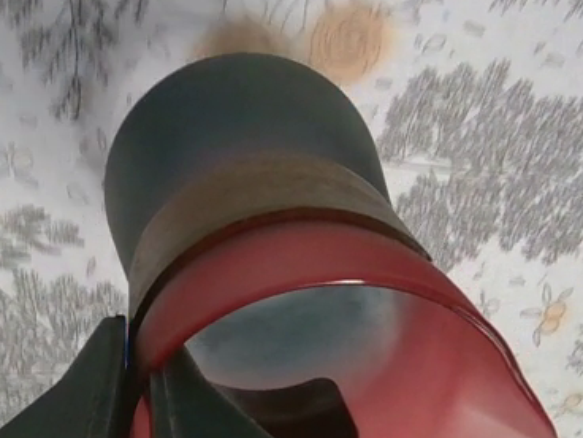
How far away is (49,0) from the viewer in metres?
0.222

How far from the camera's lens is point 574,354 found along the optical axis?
1.159 ft

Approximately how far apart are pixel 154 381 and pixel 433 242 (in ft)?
0.714

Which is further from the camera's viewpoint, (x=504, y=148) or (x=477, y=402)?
(x=504, y=148)

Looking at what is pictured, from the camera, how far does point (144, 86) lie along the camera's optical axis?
0.796 ft

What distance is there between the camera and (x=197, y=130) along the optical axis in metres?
0.170

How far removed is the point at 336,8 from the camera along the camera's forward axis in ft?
0.826

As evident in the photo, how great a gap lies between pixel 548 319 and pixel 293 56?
0.178 m

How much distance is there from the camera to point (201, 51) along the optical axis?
0.244 metres

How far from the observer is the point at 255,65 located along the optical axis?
0.196 m

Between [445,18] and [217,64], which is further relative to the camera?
[445,18]

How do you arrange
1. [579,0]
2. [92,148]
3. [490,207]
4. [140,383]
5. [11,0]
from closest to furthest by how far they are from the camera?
[140,383] < [11,0] < [92,148] < [579,0] < [490,207]

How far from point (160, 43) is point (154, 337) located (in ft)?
0.491

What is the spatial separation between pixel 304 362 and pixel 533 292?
0.183m

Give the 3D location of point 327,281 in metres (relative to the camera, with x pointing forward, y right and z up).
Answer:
(0.108, 0.005, -0.010)

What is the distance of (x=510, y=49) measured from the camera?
27.7 centimetres

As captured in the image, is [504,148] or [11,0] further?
[504,148]

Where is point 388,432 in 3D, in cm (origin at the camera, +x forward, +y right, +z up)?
(15.8, 2.1, -4.8)

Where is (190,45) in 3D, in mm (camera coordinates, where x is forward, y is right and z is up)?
(242, -36, 62)

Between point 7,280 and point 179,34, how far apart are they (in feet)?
0.386

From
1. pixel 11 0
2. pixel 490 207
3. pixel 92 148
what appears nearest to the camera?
pixel 11 0

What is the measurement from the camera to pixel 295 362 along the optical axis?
0.179 metres
